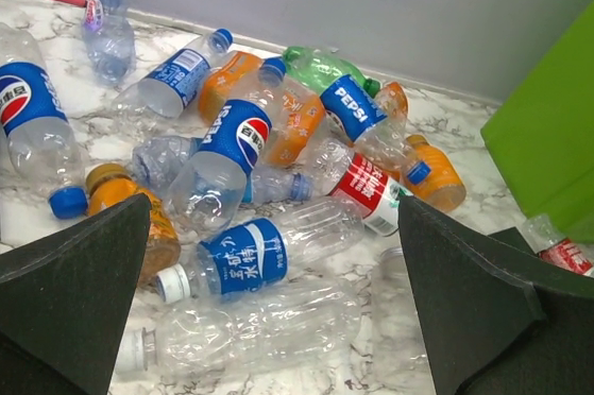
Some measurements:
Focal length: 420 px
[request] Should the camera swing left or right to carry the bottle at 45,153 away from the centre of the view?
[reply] Right.
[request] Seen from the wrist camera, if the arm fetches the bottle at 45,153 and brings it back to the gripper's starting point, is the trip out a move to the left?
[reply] Yes.
